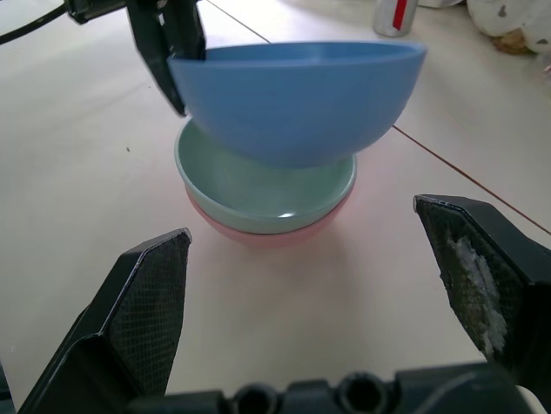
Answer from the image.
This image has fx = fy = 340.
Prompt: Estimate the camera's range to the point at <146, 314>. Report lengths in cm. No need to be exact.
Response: 7

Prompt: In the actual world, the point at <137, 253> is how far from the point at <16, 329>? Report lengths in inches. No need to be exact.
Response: 8

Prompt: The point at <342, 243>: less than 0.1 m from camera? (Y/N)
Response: N

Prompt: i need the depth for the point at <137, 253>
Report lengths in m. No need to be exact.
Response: 0.08

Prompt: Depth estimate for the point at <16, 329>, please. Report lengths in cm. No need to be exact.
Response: 22

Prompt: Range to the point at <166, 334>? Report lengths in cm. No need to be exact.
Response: 8

